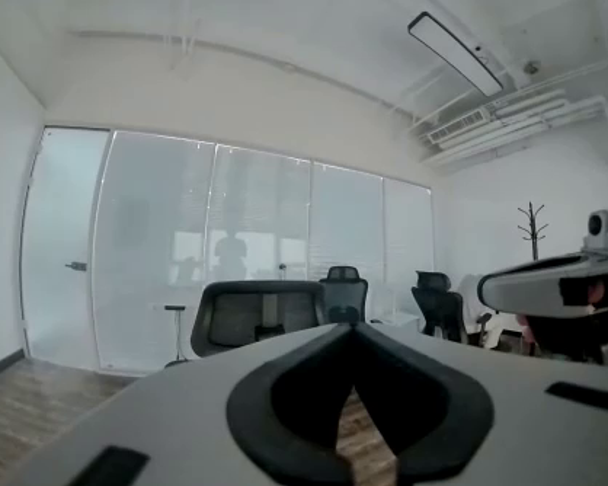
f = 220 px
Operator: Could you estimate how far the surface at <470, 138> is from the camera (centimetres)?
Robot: 228.1 centimetres or so.
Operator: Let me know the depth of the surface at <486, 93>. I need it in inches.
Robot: I'd estimate 55.1 inches.
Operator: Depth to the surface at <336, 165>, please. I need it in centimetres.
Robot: Depth: 265.3 centimetres.
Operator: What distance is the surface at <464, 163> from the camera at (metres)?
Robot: That's 2.860 metres.
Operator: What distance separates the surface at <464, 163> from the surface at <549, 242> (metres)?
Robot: ~1.864 metres
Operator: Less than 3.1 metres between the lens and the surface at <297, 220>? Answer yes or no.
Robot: yes
